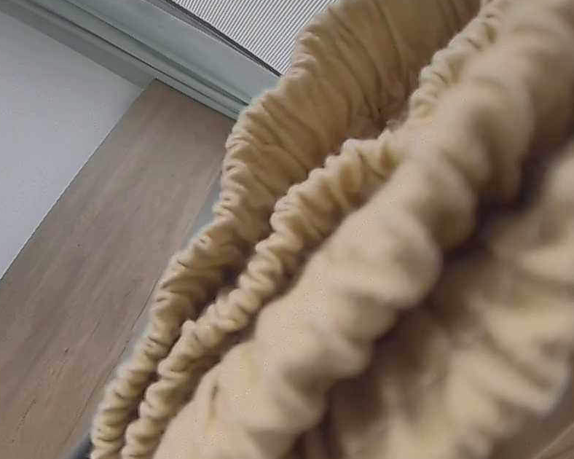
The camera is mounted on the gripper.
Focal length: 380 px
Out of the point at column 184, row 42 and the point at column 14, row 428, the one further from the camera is the point at column 184, row 42.
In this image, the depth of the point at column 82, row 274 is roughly 36.5 inches.
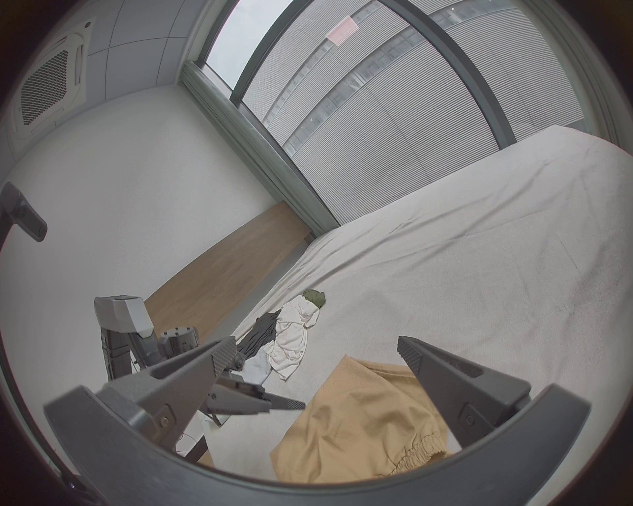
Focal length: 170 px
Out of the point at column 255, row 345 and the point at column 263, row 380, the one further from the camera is the point at column 255, row 345.
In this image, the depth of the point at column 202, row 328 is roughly 32.7 inches.
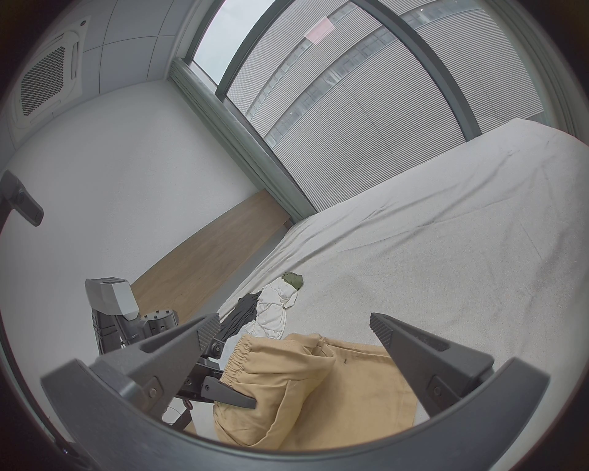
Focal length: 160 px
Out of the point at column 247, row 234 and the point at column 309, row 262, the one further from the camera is the point at column 247, row 234.
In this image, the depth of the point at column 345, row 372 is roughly 8.2 inches.
